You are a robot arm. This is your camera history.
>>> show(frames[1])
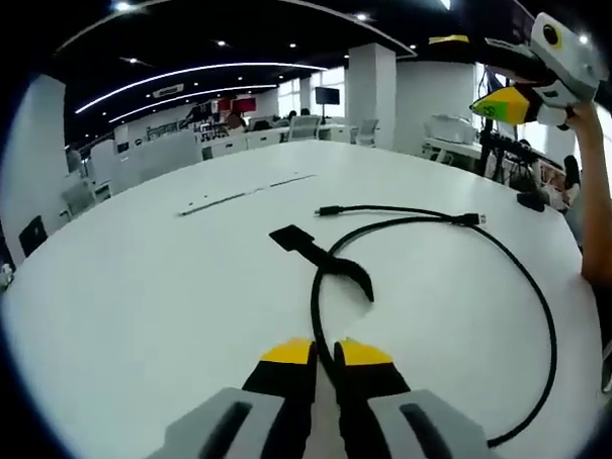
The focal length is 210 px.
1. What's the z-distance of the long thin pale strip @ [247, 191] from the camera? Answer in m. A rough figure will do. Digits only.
0.38
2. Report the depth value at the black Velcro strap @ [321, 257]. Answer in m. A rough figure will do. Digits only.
0.20
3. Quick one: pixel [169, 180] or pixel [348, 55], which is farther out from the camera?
pixel [348, 55]
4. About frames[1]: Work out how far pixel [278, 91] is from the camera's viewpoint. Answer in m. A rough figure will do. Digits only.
5.90
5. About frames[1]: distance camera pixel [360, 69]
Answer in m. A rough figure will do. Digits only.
3.33
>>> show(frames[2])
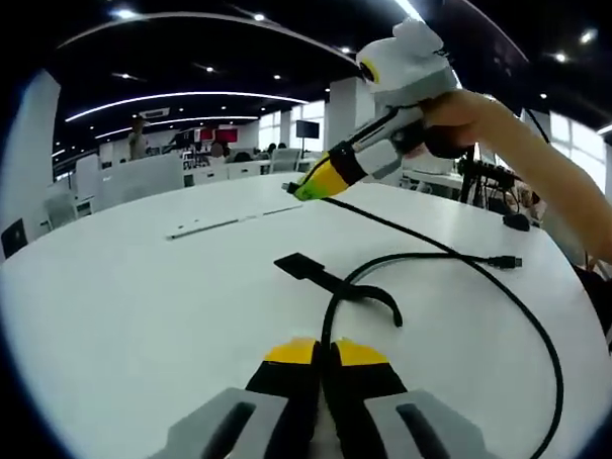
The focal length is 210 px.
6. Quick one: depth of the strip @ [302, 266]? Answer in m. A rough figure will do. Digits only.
0.21
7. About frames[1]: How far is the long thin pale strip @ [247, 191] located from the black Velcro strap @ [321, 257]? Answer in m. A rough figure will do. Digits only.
0.24
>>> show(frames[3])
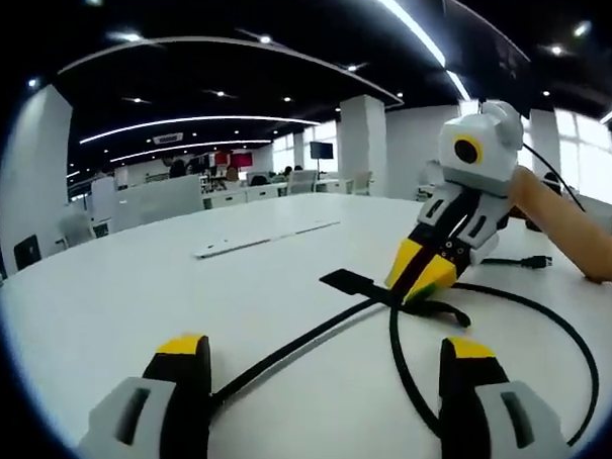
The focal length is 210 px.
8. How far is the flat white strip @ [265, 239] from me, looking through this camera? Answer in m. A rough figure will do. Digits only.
0.36
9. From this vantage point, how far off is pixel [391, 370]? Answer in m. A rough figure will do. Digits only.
0.09
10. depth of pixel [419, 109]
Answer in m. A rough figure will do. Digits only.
3.89
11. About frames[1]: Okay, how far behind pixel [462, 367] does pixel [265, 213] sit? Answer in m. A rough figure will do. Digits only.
0.21
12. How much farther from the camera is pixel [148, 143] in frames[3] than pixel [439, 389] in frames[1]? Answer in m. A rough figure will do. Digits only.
4.41
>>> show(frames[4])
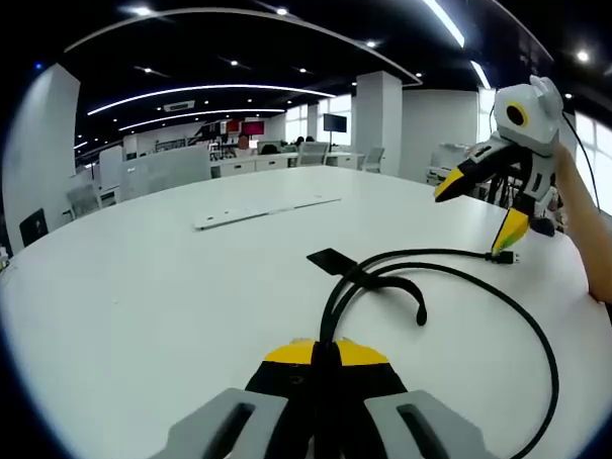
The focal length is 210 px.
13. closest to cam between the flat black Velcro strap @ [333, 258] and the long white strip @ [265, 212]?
flat black Velcro strap
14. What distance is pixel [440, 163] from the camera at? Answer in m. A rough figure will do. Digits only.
1.90
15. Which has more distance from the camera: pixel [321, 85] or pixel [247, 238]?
pixel [321, 85]
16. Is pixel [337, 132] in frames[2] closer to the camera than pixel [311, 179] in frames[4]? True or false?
False.
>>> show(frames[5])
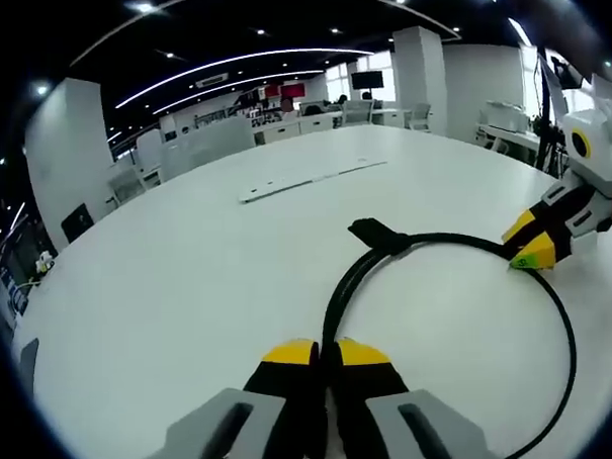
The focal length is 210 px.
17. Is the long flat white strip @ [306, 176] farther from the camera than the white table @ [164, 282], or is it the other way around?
long flat white strip
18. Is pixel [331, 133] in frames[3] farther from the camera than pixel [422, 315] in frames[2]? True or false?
True.
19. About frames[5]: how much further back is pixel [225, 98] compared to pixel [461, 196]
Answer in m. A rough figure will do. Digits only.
5.29
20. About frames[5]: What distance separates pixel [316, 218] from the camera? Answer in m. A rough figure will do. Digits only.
0.25
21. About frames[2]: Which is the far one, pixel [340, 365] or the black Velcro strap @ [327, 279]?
black Velcro strap @ [327, 279]
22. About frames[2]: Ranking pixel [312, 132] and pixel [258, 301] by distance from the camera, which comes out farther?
pixel [312, 132]
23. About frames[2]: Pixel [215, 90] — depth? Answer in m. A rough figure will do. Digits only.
4.02
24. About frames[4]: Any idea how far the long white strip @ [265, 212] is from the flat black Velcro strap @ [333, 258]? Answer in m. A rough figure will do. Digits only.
0.19
